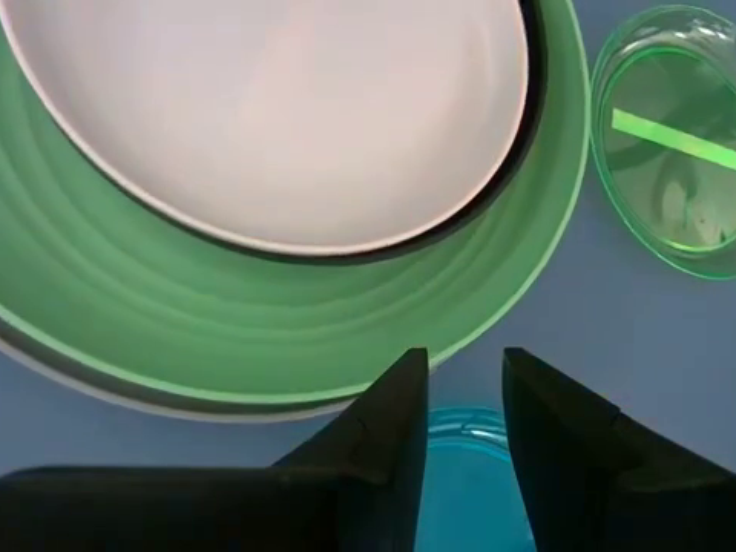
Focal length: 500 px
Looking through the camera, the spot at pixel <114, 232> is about 18.5 centimetres away.
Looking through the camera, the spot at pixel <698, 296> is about 26.6 centimetres away.
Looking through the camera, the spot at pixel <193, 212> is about 18.5 centimetres away.
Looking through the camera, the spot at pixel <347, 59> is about 21.4 centimetres away.
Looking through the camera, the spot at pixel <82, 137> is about 16.3 centimetres away.
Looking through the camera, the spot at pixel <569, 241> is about 25.0 centimetres away.
